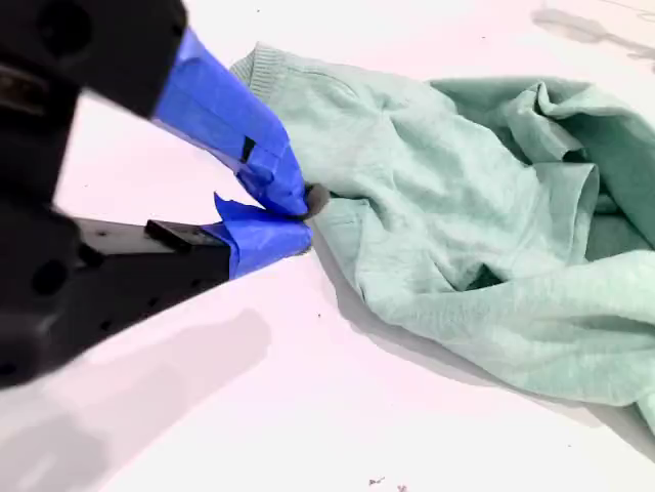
What's the camera's distance to point 201,335?

about 17cm

Point 89,192 — depth?

about 20cm

How far is point 181,381 from me, looking through this camera?

about 16cm

Which is closest to the camera between point 209,305 and point 194,173?

point 209,305

